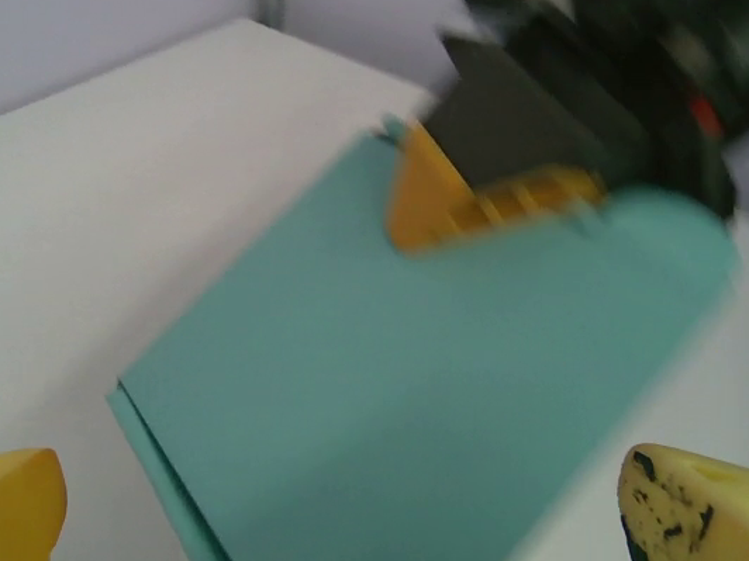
The card located at (421, 400) lies ahead of the gripper tips, along the gripper axis, by seven centimetres.
For alignment with the card located at (421, 400), the direction of travel is right.
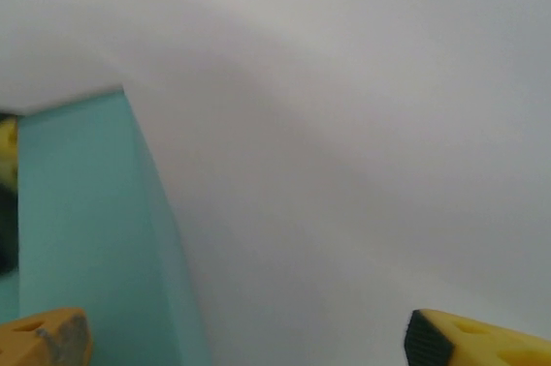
For alignment with the box located at (78, 266), the direction of travel is left.
